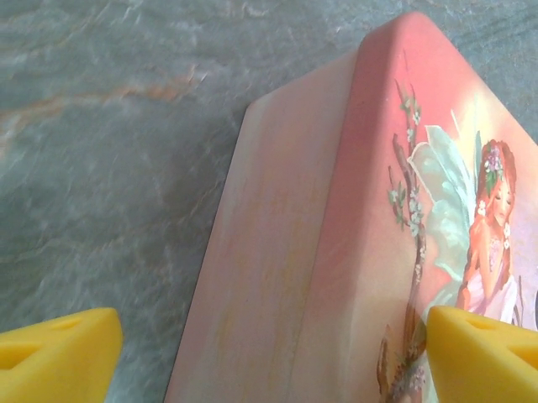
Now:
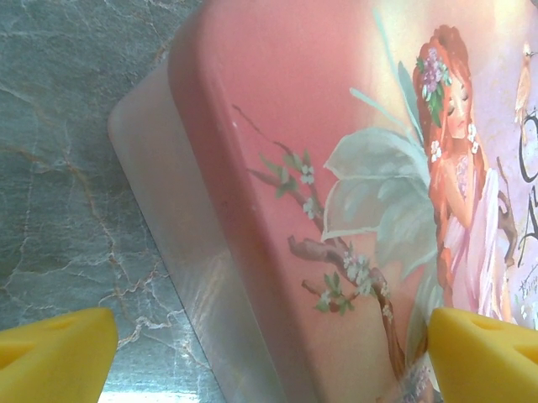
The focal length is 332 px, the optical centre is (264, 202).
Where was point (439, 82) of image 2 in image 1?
moved
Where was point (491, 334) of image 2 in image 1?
on the gripper
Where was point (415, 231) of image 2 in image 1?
moved
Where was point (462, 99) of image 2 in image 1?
moved
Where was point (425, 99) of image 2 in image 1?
moved
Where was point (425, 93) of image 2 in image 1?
moved
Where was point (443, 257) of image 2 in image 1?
moved
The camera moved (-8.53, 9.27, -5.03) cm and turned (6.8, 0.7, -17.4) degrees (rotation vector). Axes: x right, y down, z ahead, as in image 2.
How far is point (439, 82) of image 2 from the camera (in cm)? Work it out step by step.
In image 1: it moved, so can't triangulate
Estimated depth ≈ 8.3 cm
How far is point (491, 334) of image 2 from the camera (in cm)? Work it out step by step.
In image 1: it moves with the camera, so can't triangulate
Estimated depth ≈ 7.4 cm
